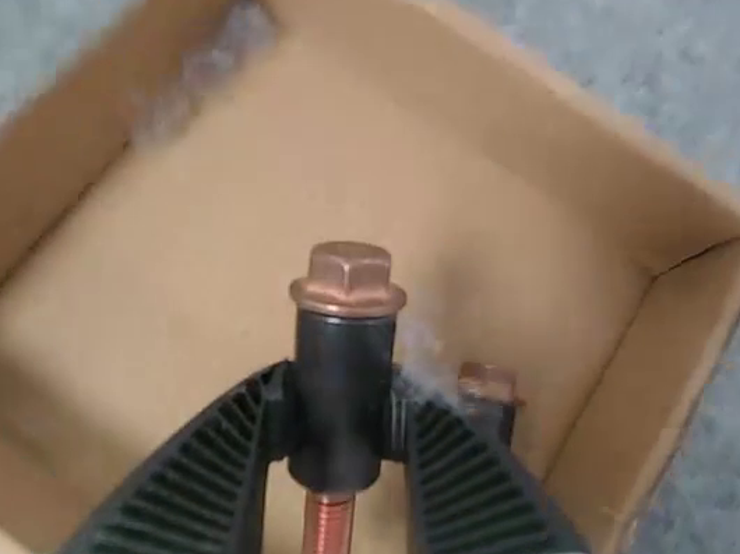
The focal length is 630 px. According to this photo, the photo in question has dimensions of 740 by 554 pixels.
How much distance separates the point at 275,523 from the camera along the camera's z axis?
0.184 meters

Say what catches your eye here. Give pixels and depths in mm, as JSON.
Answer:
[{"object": "cardboard box", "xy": [510, 120], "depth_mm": 214}]

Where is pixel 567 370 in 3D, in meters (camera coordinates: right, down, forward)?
(0.066, 0.031, 0.213)

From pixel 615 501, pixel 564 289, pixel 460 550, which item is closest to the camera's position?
pixel 460 550

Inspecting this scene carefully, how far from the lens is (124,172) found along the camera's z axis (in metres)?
0.215

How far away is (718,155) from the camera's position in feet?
0.827

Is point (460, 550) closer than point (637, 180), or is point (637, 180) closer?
point (460, 550)

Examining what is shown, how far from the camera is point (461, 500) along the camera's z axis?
3.54 inches

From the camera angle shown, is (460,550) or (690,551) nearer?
(460,550)

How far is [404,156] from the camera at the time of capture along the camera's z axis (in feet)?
0.748

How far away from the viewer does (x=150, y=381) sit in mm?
197

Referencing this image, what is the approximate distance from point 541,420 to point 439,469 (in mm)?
121

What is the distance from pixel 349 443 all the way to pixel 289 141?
13.4cm

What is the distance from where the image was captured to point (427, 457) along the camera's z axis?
10.0 centimetres

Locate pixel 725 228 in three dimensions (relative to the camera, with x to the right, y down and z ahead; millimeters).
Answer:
(110, -15, 197)

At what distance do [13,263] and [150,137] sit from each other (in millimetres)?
60

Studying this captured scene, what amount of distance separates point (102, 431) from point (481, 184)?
0.491ft

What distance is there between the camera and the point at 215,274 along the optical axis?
20.8 centimetres
